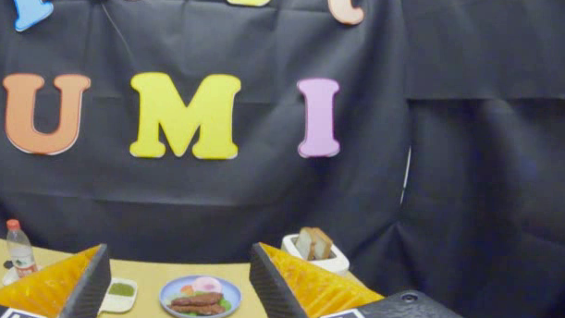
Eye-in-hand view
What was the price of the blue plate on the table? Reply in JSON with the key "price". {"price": "cannot tell from the photo"}
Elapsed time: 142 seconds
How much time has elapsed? 142 seconds
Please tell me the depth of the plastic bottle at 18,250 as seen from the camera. about 437 millimeters
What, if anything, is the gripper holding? Nothing
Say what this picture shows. A gripper's two orange and black jaws reach toward a table with food and a bottle, in front of a black cloth backdrop with colourful letters.
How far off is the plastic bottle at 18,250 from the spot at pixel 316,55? about 1145 millimeters
